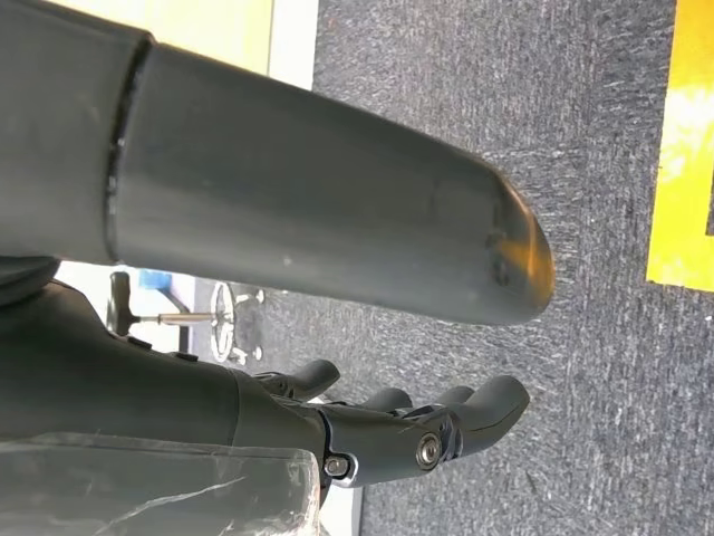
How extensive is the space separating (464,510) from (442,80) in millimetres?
755

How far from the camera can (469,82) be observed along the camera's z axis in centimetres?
80.7

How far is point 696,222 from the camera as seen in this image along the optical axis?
1.619 feet

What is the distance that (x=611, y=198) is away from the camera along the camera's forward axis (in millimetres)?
580

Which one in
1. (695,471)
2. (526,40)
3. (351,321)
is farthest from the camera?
(351,321)

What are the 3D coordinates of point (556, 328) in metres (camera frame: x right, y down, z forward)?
(0.277, 0.084, 0.650)

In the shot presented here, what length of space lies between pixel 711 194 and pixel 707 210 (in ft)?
0.054

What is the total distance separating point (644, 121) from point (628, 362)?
287mm

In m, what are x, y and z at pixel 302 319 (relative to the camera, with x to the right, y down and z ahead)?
(-0.154, 0.150, 1.396)

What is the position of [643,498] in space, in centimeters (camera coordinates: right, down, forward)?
(33.6, 27.1, 53.6)

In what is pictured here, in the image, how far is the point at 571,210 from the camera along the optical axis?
629mm

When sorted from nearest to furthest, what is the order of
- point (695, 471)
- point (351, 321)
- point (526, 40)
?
point (695, 471), point (526, 40), point (351, 321)

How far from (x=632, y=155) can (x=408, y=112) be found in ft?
1.609

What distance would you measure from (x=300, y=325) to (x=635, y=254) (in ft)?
3.290

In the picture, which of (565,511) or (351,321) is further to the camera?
(351,321)

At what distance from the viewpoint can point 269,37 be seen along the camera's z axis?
1.507 m

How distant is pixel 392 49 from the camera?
100.9 cm

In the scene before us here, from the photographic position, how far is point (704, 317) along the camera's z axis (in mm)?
485

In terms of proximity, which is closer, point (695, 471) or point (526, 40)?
point (695, 471)

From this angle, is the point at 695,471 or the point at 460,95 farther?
the point at 460,95

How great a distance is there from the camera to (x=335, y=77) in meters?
1.232

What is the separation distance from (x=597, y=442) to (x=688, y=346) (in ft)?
0.571

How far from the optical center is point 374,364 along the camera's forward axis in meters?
1.056
